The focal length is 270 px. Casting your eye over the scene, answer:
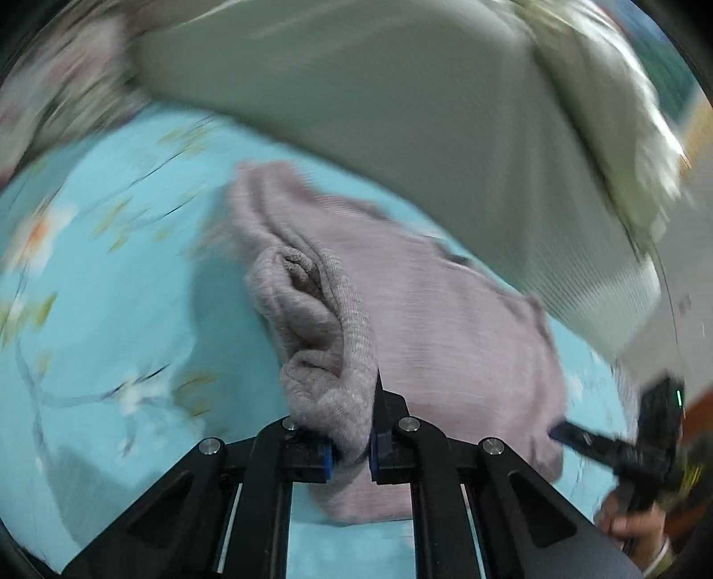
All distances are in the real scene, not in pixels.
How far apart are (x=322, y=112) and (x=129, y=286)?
320 millimetres

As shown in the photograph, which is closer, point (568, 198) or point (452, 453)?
point (452, 453)

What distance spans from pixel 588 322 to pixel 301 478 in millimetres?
774

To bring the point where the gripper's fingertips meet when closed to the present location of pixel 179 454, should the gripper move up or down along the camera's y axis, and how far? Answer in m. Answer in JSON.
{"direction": "down", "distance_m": 0.067}

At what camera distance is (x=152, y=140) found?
0.247 meters

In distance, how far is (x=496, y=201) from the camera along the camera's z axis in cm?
36.0

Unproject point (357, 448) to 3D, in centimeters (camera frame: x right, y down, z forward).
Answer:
(0.1, 4.4, 7.4)

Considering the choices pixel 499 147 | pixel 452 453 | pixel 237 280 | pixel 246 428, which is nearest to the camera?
pixel 452 453

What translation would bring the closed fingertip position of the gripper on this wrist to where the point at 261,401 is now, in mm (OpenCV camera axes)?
(-65, 38, 51)

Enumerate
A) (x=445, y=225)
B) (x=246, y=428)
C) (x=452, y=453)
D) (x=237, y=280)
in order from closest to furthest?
(x=452, y=453) < (x=246, y=428) < (x=237, y=280) < (x=445, y=225)

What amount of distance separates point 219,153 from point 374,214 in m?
0.211

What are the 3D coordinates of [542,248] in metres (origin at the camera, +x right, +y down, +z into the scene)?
(0.353, -0.094, 0.418)

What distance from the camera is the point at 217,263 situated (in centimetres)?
21.8

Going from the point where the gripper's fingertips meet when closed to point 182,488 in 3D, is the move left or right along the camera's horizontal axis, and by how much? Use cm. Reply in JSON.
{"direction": "left", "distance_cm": 4.3}

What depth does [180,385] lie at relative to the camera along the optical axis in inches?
6.24

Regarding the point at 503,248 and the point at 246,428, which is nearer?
the point at 246,428

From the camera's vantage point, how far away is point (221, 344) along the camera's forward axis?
189mm

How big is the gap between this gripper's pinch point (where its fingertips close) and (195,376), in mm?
119

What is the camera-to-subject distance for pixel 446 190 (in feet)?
1.182

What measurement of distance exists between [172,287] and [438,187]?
13.79 inches

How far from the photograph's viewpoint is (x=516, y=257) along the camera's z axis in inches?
16.86

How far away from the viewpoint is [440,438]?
2.60 inches

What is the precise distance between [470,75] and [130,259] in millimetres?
405

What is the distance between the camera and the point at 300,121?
1.097 feet

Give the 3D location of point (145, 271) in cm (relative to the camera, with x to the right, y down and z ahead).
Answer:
(-17.2, -2.3, 18.3)

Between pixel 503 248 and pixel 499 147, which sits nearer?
pixel 499 147
